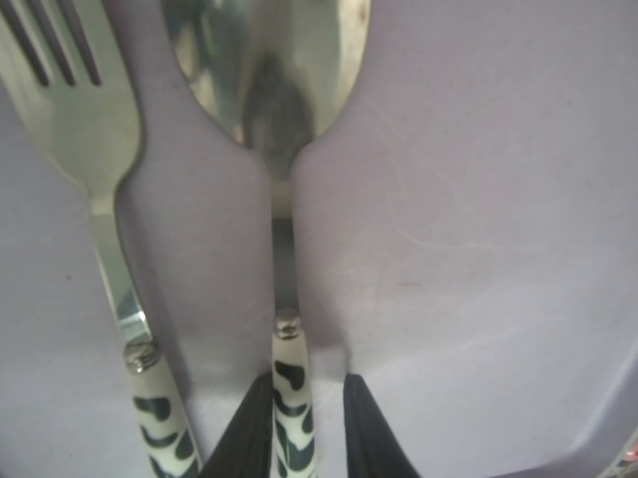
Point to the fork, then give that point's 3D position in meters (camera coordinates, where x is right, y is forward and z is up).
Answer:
(84,123), at (-0.047, 0.052, 0.022)

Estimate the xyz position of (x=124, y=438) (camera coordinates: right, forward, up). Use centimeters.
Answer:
(-6.4, 8.5, -6.1)

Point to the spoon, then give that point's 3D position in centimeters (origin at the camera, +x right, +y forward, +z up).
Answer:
(277, 82), at (-0.9, 5.4, 3.0)

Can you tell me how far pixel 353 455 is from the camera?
0.253 feet

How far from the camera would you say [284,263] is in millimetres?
70

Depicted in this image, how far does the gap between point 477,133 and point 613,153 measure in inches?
1.72

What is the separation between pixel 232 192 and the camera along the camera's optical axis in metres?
0.062

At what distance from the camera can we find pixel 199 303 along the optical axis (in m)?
0.071

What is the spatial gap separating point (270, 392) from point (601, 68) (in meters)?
0.120

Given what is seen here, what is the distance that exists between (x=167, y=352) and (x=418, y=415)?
0.095m

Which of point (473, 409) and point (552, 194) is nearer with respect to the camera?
point (552, 194)

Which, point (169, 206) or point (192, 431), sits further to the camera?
point (192, 431)

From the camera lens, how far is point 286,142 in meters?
0.060

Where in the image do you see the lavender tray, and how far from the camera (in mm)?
(505, 206), 78 mm

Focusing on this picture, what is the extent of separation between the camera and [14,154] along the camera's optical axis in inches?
2.03

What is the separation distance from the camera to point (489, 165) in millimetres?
72

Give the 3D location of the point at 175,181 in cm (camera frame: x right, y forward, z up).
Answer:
(-3.3, 5.9, 1.2)

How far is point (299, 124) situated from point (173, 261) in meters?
0.044

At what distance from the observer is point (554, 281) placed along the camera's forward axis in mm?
93

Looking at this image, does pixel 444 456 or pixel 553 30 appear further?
pixel 444 456
